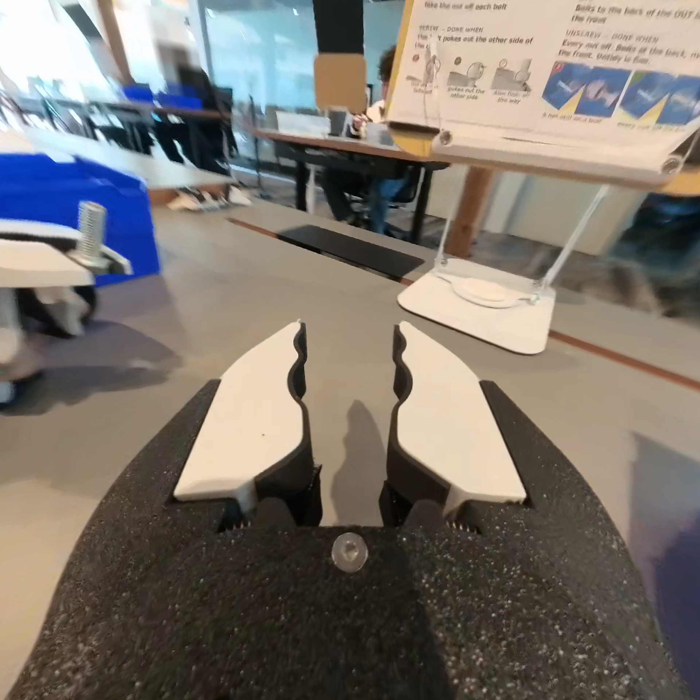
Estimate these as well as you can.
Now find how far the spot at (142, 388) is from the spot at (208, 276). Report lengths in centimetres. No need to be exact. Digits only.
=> 19
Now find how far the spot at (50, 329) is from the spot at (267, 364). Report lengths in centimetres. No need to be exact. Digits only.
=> 17
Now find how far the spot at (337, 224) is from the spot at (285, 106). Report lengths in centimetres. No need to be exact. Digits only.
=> 488
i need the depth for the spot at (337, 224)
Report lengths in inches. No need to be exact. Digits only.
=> 24
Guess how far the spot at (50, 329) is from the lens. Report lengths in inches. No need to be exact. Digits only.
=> 7
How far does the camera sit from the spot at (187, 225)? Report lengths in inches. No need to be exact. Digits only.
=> 20
